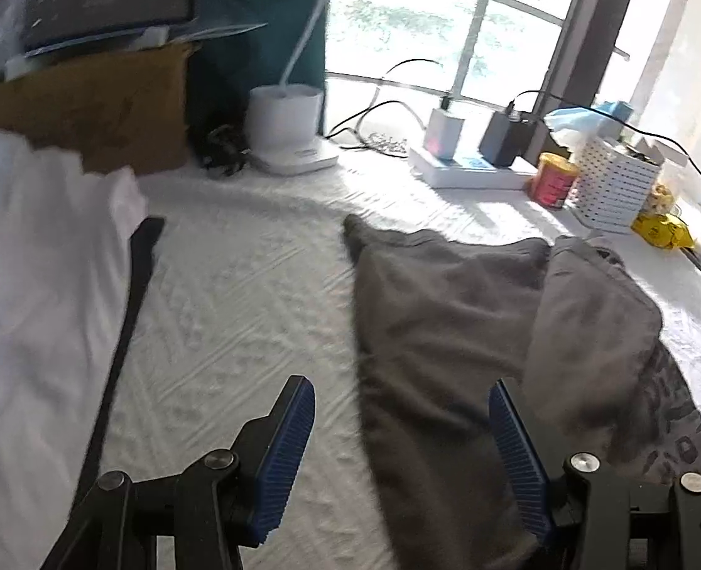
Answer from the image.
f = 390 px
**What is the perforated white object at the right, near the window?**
A small basket holding some items

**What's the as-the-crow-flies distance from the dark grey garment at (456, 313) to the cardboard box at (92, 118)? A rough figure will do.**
Approx. 35cm.

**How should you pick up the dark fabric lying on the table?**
Pinch a raised fold or edge between both fingers and lift slowly, so the cover underneath isn't caught too.

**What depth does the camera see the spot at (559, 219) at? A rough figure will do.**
Approx. 43cm.

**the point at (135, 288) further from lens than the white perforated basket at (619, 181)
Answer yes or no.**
No.

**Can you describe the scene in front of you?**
I see a table by a bright window, covered with a white textured cloth, with a dark grey-brown garment or cloth lying between and beyond my two gripper fingers. White fabric with a dark edge is on the left. Along the back are a cardboard box, a white device, plugged-in adapters with cables, a small red container and a white basket.

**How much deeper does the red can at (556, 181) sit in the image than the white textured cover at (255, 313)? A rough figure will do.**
Approx. 18cm.

